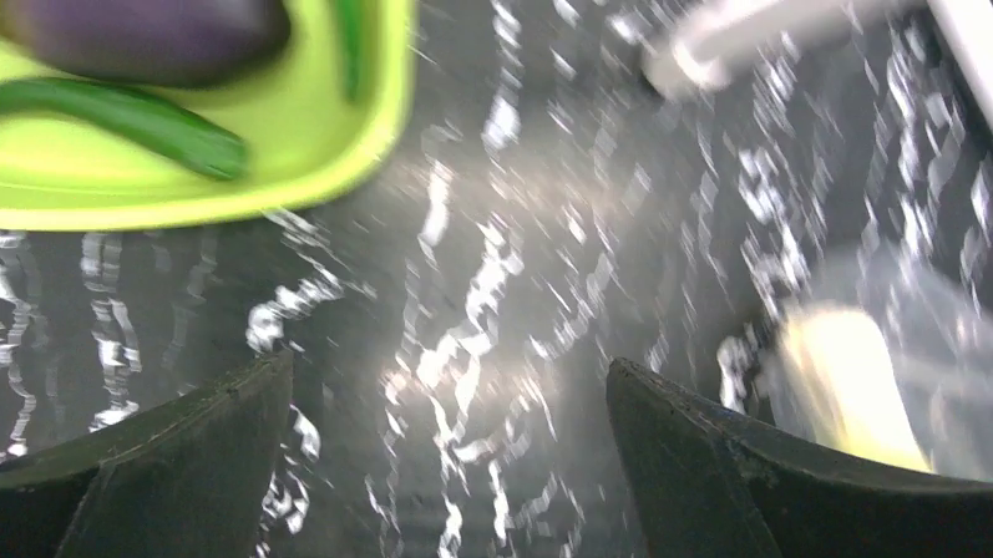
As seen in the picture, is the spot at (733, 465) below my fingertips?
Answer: Yes.
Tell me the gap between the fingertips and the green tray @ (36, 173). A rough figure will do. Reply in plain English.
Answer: From the end effector fingertips to the green tray @ (36, 173) it is 11 in.
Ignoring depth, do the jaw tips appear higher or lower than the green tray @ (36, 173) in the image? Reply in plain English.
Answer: The jaw tips are lower in the image.
